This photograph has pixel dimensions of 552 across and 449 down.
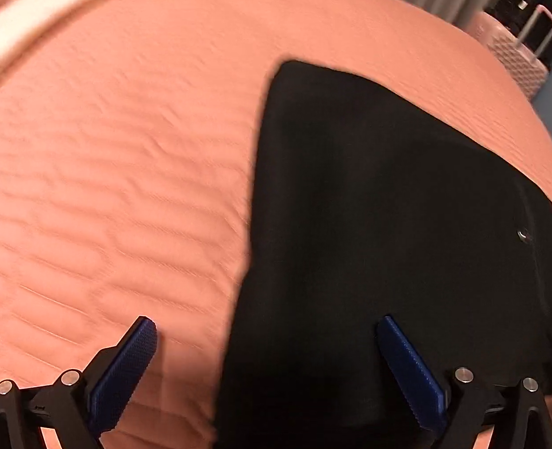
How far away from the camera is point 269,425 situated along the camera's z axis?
3.92 inches

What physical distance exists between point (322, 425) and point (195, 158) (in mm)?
143

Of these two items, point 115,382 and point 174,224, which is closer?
point 115,382

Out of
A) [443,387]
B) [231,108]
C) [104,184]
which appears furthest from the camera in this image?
[231,108]

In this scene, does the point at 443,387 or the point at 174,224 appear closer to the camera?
the point at 443,387

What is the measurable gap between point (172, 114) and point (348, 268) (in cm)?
12.3

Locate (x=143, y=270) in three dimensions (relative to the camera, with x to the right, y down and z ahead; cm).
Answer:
(-5.5, 1.9, 10.3)

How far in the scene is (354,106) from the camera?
167 mm

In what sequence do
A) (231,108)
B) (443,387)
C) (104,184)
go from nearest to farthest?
(443,387) < (104,184) < (231,108)

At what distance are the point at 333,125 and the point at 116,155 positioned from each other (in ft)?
0.405

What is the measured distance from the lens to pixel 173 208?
0.115 metres

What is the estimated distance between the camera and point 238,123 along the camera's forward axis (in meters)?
0.139

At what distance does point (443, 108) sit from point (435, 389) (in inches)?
9.37

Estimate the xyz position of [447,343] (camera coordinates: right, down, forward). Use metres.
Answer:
(0.101, 0.067, 0.125)

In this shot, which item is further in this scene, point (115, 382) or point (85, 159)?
point (85, 159)

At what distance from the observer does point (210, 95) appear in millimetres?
143

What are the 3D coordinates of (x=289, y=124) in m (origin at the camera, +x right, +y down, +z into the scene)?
(0.008, -0.057, 0.150)

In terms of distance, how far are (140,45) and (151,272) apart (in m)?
0.181

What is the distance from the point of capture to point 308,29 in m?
0.220

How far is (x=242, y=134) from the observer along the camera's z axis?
0.454ft

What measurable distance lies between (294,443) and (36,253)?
15.0 centimetres

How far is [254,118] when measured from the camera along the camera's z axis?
0.144m

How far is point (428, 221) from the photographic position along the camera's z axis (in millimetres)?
157
